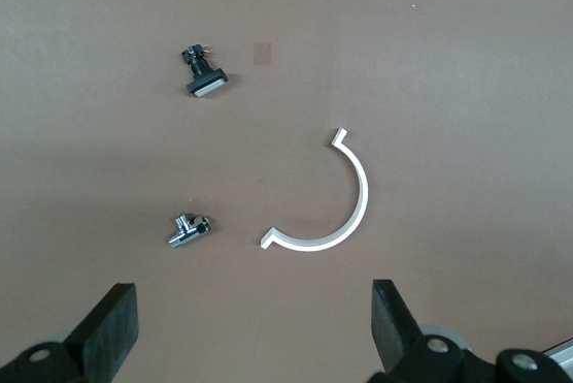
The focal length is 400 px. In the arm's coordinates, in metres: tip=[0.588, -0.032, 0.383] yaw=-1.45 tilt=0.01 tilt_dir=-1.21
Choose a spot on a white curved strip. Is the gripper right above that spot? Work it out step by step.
White curved strip: at (297, 244)
Spot straight below the gripper: (271, 161)
Error right in the image ≈ 0.033 m
Error up in the image ≈ -0.114 m
Image right, in the arm's axes = (cos(yaw), sin(yaw)) = (cos(-1.45), sin(-1.45)) = (0.121, -0.993)
Image up, in the arm's axes = (-sin(yaw), cos(yaw)) = (0.993, 0.121)
Move = error right × image right + error up × image up = 0.033 × (0.121, -0.993) + (-0.114) × (0.993, 0.121) = (-0.109, -0.047) m
Goal = tip + move = (0.588, -0.032) + (-0.109, -0.047) = (0.479, -0.079) m
Distance to move = √((-0.109)² + (-0.047)²) = 0.119 m
Lined up (within 0.02 m)? 0.119 ≥ 0.02, so no
